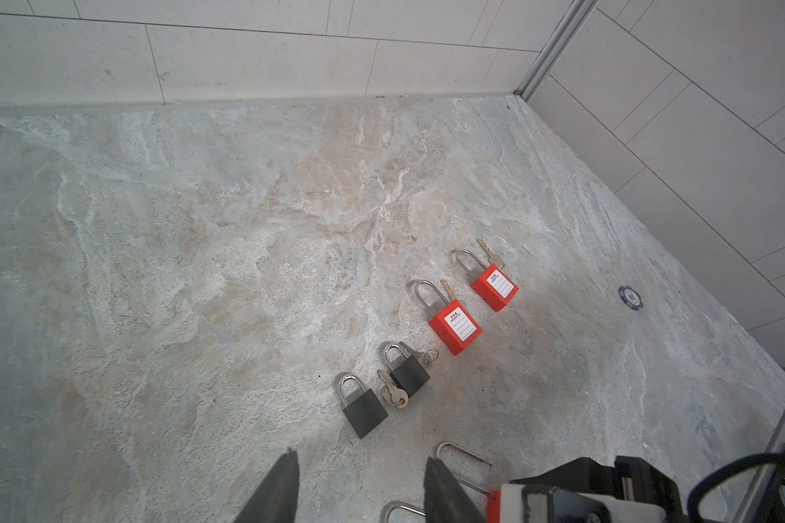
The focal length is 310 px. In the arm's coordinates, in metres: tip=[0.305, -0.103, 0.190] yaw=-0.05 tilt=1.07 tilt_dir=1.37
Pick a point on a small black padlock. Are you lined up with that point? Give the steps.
Small black padlock: at (409, 376)
Going straight down, the gripper lands at: (296, 495)
Gap right in the picture ≈ 0.100 m
Gap up in the picture ≈ 0.091 m
Picture right, in the arm's axes = (cos(yaw), sin(yaw)) = (cos(-0.05), sin(-0.05)) = (0.999, -0.050)
Picture up, in the arm's axes = (-sin(yaw), cos(yaw)) = (0.050, 0.999)
Move = gap right × picture right + gap up × picture up = 0.100 × (0.999, -0.050) + 0.091 × (0.050, 0.999) = (0.104, 0.086) m
Goal = tip + move = (0.305, -0.103) + (0.104, 0.086) = (0.409, -0.017) m
Length of the move = √(0.104² + 0.086²) = 0.135 m
Lined up (within 0.02 m)? 0.135 ≥ 0.02, so no
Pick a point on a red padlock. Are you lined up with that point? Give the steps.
Red padlock: at (452, 323)
Going straight down, the gripper lands at: (296, 495)
Gap right in the picture ≈ 0.153 m
Gap up in the picture ≈ 0.147 m
Picture right, in the arm's axes = (cos(yaw), sin(yaw)) = (cos(-0.05), sin(-0.05)) = (0.999, -0.050)
Picture up, in the arm's axes = (-sin(yaw), cos(yaw)) = (0.050, 0.999)
Move = gap right × picture right + gap up × picture up = 0.153 × (0.999, -0.050) + 0.147 × (0.050, 0.999) = (0.160, 0.139) m
Goal = tip + move = (0.305, -0.103) + (0.160, 0.139) = (0.465, 0.036) m
Length of the move = √(0.160² + 0.139²) = 0.212 m
Lined up (within 0.02 m)? 0.212 ≥ 0.02, so no
